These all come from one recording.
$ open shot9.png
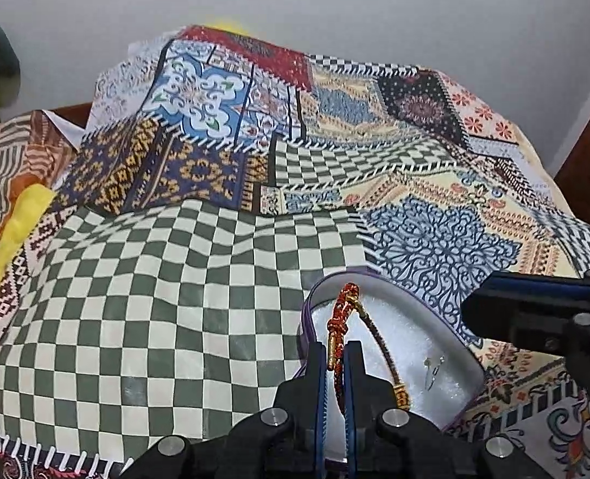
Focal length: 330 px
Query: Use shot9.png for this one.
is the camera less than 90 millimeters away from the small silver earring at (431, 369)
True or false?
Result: False.
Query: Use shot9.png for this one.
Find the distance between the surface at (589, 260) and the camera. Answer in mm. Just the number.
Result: 226
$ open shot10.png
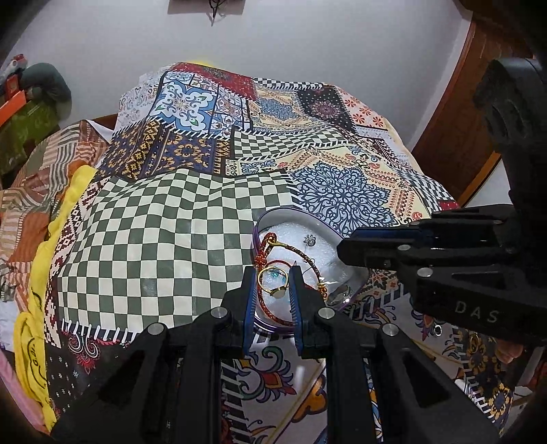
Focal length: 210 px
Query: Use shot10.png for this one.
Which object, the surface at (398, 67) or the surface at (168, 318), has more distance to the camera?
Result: surface at (398, 67)
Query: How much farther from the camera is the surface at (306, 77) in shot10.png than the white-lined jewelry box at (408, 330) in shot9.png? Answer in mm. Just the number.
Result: 970
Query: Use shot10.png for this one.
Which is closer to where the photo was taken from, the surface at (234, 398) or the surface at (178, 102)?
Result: surface at (234, 398)
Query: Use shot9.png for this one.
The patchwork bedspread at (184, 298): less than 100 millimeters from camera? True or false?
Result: False.
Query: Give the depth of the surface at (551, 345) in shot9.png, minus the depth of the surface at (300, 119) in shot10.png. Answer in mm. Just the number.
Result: -402
